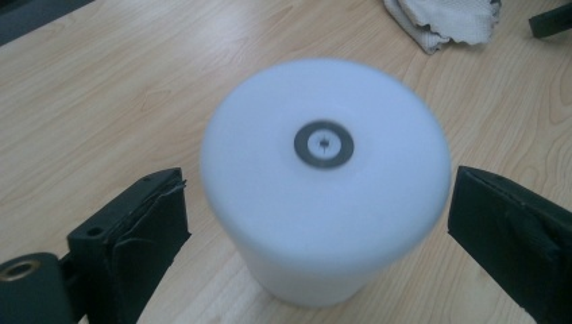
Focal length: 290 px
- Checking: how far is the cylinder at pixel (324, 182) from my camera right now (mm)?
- 97 mm
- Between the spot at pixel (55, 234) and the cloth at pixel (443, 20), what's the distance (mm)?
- 382 mm
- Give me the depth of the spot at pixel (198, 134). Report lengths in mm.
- 246 mm
